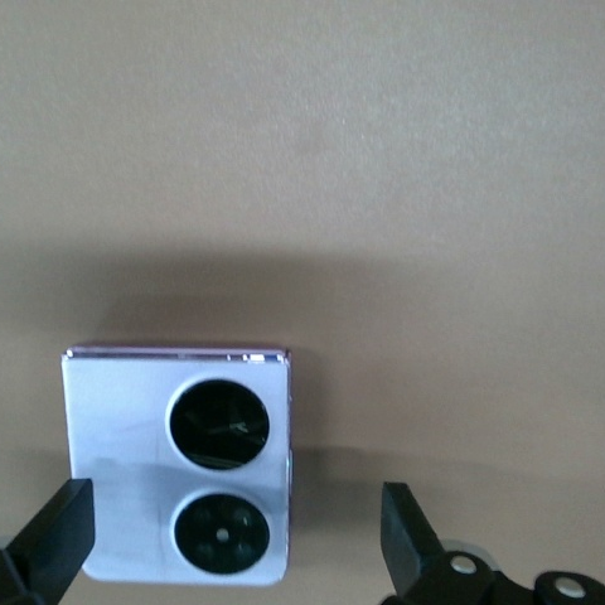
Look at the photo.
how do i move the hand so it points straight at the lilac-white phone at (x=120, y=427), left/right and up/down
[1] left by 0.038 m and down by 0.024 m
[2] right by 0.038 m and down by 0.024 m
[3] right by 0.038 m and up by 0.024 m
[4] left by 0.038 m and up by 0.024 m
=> 4
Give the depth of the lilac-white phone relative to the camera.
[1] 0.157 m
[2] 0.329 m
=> 1
